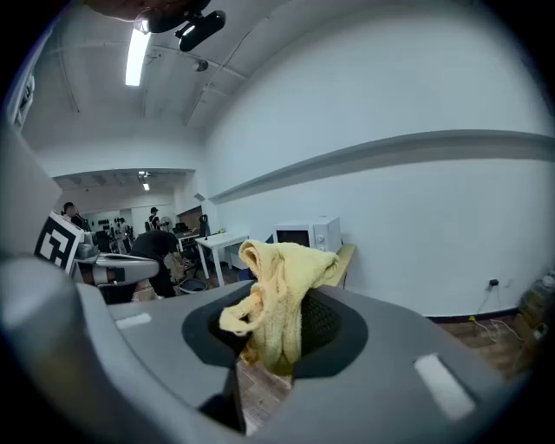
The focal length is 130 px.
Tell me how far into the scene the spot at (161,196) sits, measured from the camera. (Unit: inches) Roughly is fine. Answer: approximately 165 inches
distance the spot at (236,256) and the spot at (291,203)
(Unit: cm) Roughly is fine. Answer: approximately 158 centimeters
